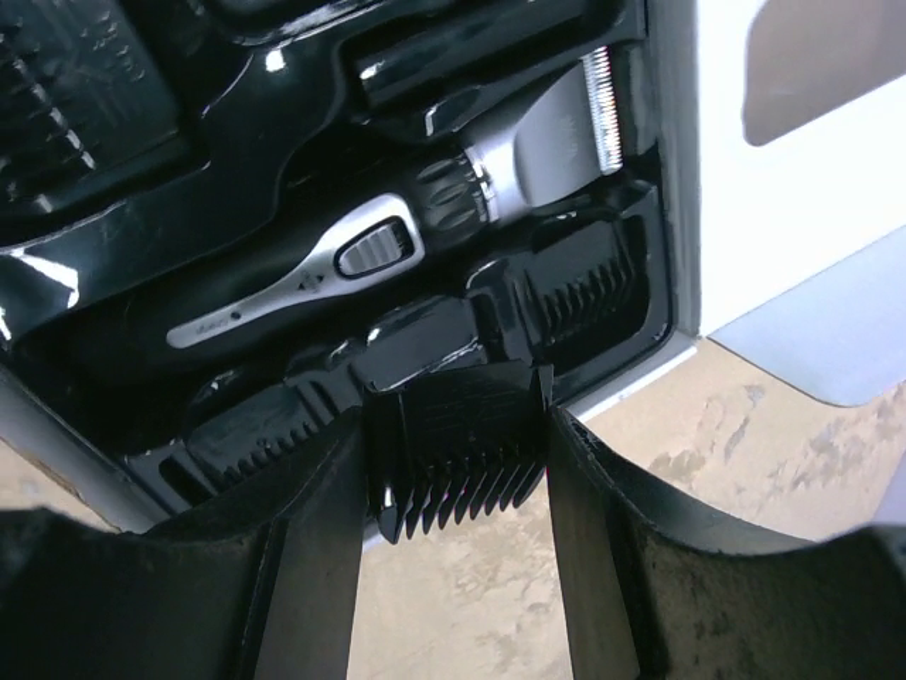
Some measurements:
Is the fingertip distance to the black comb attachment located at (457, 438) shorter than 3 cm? yes
